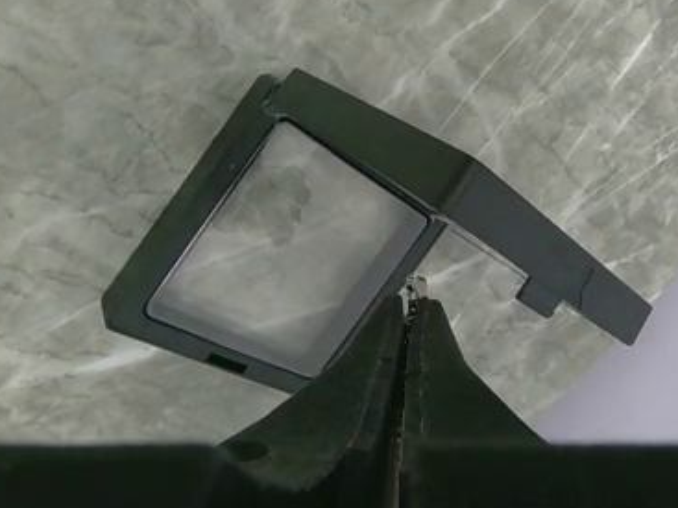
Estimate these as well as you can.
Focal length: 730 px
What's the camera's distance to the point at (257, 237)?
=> 0.192 metres
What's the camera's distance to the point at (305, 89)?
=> 0.156 metres
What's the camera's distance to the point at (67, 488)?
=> 0.035 metres
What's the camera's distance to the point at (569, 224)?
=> 0.247 metres
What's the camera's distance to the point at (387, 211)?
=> 0.206 metres
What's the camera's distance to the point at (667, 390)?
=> 0.314 metres
